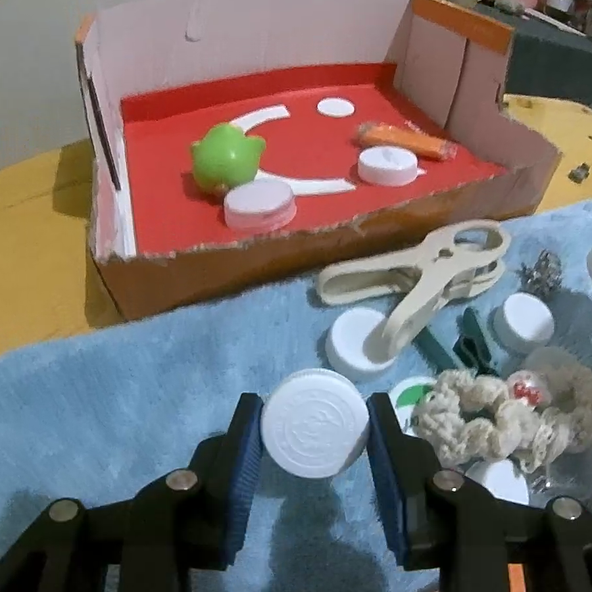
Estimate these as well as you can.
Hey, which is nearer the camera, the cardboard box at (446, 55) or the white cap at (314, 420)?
white cap

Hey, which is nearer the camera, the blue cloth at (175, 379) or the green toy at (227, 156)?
blue cloth

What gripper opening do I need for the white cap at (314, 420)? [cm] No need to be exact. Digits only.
3

